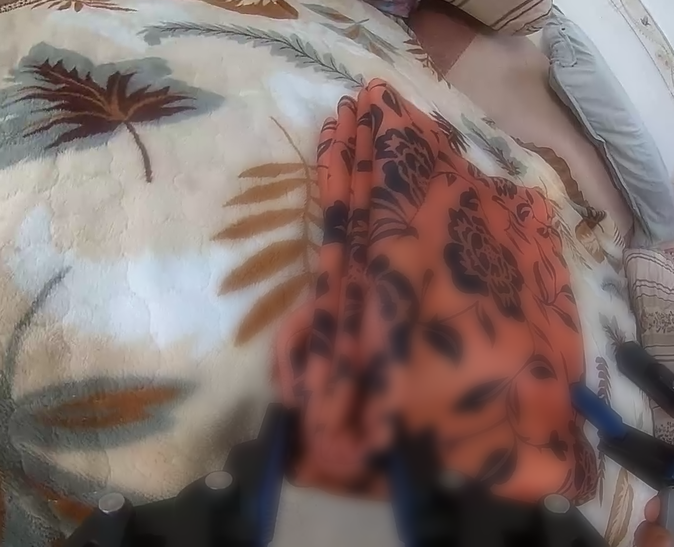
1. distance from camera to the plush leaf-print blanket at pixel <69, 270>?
4.1 inches
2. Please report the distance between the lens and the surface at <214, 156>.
6.7 inches
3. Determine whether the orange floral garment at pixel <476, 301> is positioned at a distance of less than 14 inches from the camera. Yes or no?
yes
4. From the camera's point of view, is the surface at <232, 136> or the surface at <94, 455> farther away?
the surface at <232, 136>
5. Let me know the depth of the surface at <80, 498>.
2.9 inches
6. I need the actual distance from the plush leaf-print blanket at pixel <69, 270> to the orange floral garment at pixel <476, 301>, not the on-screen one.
7.1 inches
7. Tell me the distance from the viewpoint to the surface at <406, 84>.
15.2 inches
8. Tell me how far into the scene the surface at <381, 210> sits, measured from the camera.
5.9 inches
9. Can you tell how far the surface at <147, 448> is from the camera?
3.6 inches
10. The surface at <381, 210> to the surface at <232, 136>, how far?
3.9 inches
